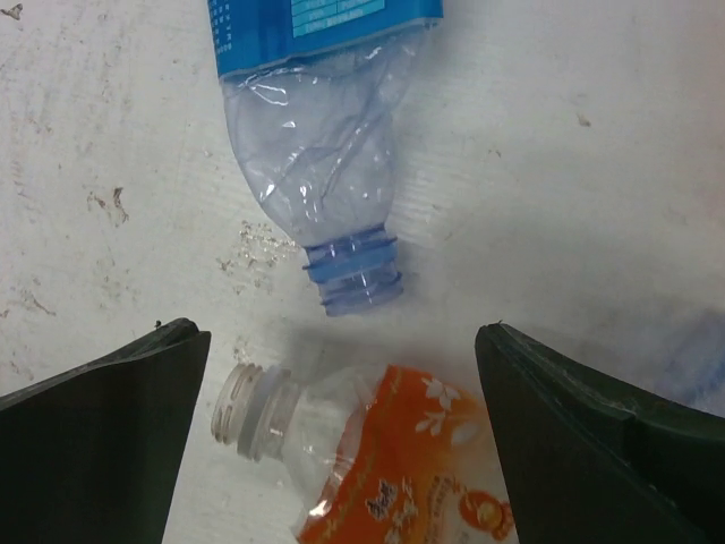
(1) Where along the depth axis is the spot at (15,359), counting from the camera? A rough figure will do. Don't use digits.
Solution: twenty-two centimetres
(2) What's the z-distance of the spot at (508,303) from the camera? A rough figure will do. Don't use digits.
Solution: eighteen centimetres
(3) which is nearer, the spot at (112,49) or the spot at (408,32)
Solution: the spot at (408,32)
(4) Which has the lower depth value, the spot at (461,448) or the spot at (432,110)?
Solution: the spot at (461,448)
